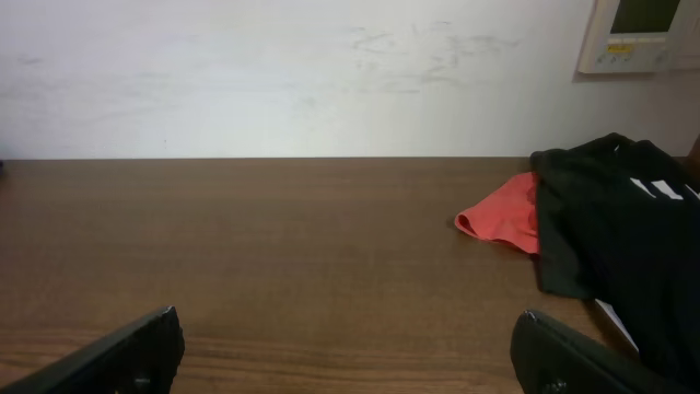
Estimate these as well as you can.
Where along the depth axis is the white wall panel located at column 641, row 32, counting from the camera?
Answer: 52.3 cm.
If I'm looking through this camera, how far away is pixel column 241, row 197?
Answer: 51.7 cm.
Depth reading at pixel column 138, row 299?
Answer: 34.2 cm.
What's the depth to pixel column 526, row 186?
Answer: 49.4 cm.
How far from the camera would you say pixel column 235, row 248 is?
Answer: 40.9 cm.
